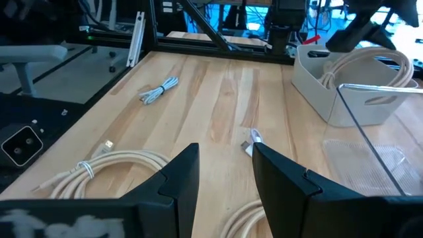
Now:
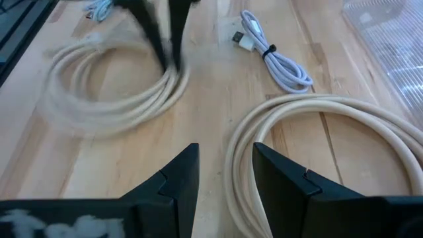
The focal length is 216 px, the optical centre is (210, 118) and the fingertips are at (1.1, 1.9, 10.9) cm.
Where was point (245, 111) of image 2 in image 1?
[241, 203]
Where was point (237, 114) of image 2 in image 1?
[234, 205]
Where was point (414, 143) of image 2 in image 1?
out of view
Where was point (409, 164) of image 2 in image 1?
out of view
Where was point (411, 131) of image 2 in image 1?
out of view
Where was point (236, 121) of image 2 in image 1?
[232, 210]
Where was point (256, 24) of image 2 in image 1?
[259, 140]
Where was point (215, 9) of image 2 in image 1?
[233, 118]
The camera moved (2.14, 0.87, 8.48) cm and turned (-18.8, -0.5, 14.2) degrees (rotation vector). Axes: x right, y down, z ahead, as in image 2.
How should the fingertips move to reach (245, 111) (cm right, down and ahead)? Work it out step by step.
Match in image 1: (241, 203)
Lens distortion: small
With the camera's turn undone = (241, 203) rotated by (18.8, 0.5, -14.2) degrees = (251, 119)
Shift in y = 119 − 111 = 8 px, too small to triangulate
Depth ≈ 19.8 cm
Right of the camera = (x − centre x) × depth / focal length = (245 − 210) × 19.8 / 216 = 3.2 cm
Down from the camera = (y − centre y) × depth / focal length = (111 − 118) × 19.8 / 216 = -0.6 cm
Offset = (right, down, depth) − fingertips = (3.2, -0.6, 19.8) − (1.1, 1.9, 10.9) = (2.1, -2.5, 8.9) cm
Between the fingers? no
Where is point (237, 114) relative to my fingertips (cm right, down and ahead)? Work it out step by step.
Match in image 1: (234, 205)
Lens distortion: small
With the camera's turn undone = (234, 205) rotated by (18.8, 0.5, -14.2) degrees = (245, 123)
Shift in y = 123 − 114 = 9 px, too small to triangulate
Depth ≈ 19.7 cm
Right of the camera = (x − centre x) × depth / focal length = (237 − 210) × 19.7 / 216 = 2.5 cm
Down from the camera = (y − centre y) × depth / focal length = (114 − 118) × 19.7 / 216 = -0.4 cm
Offset = (right, down, depth) − fingertips = (2.5, -0.4, 19.7) − (1.1, 1.9, 10.9) = (1.4, -2.3, 8.8) cm
Between the fingers? no
